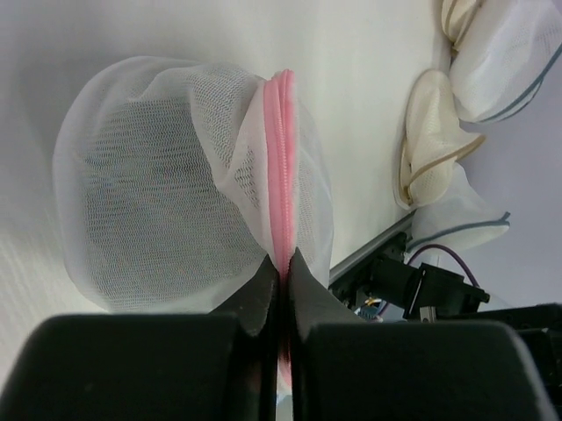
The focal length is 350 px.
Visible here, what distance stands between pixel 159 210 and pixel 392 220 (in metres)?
0.452

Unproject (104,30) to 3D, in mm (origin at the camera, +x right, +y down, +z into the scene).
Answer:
(-103, -103, 192)

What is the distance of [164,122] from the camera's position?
0.160 metres

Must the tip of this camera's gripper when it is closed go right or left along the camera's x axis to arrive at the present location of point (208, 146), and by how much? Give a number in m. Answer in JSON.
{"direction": "left", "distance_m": 0.031}

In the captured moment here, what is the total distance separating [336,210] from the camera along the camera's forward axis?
1.384 ft

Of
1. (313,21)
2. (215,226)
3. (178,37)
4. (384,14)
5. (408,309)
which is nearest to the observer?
(215,226)

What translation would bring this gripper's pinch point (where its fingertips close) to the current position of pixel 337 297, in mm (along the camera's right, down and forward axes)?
(71, 95, 309)

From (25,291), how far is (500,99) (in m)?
0.623

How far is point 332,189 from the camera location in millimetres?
402

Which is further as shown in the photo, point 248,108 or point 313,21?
point 313,21

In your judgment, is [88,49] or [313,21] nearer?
[88,49]

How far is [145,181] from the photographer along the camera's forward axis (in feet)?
0.534

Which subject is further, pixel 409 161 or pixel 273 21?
pixel 409 161

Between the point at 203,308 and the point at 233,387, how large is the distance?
143mm

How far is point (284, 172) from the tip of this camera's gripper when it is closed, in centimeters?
3.9

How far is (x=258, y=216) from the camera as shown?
13.6 cm

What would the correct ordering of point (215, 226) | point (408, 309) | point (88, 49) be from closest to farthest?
point (215, 226) < point (88, 49) < point (408, 309)

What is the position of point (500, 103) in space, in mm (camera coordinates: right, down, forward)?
(334, -170, 529)

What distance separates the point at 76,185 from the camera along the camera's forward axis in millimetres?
160

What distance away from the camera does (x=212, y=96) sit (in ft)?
0.475

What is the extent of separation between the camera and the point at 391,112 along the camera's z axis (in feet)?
1.507

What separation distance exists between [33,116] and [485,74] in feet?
1.777

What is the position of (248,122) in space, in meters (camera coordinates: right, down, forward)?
(-0.015, -0.036, 0.137)

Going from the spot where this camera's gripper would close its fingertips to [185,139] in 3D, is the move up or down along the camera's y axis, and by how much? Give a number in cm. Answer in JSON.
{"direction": "up", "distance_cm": 5.3}

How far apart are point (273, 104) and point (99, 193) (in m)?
0.093

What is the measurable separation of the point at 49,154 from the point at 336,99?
0.270 m

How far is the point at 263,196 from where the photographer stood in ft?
0.431
